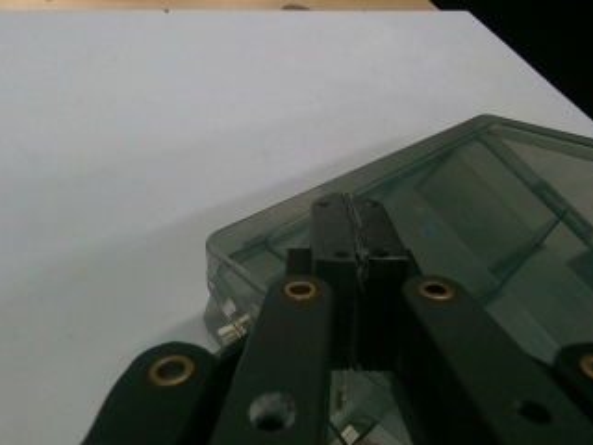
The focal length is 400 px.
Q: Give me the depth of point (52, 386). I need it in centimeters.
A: 12.6
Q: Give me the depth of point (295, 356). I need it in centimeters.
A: 5.6
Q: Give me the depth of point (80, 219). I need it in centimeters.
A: 16.2
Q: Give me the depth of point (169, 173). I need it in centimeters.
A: 19.1
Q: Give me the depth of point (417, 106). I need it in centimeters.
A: 31.7
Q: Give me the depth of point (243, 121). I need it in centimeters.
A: 23.0
